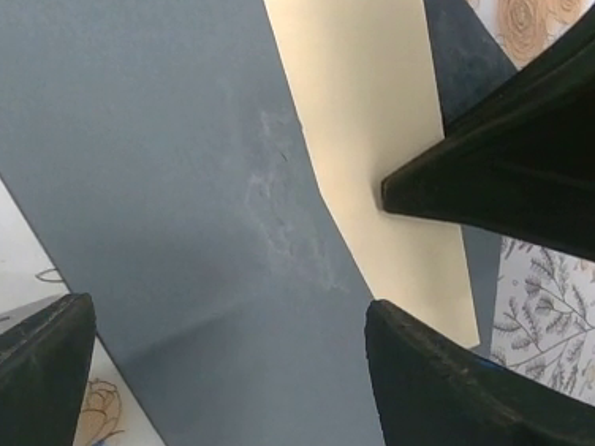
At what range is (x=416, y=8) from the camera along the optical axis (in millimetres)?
181

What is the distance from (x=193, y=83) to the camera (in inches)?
6.49

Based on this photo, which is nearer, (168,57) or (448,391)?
(448,391)

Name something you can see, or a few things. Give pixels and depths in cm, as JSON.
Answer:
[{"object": "flat dark slate-grey paper envelope", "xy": [102, 90], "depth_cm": 14.8}]

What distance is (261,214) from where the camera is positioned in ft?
0.603

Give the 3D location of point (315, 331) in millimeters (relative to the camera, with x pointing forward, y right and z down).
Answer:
(203, 6, 35)

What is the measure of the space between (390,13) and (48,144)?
0.103 meters

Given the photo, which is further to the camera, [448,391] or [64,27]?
[64,27]

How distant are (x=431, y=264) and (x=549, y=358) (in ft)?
0.408

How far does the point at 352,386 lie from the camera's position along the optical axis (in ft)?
0.712

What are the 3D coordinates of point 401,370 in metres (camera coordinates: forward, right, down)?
(0.121, 0.020, 0.028)

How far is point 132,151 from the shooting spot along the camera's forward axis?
15.4 cm

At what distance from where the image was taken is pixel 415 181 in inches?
7.92

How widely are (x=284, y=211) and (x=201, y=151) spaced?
0.112ft

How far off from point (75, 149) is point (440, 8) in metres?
0.150

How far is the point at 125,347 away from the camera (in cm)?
15.6

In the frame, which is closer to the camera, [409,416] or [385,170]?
[409,416]

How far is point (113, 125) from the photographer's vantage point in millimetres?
150
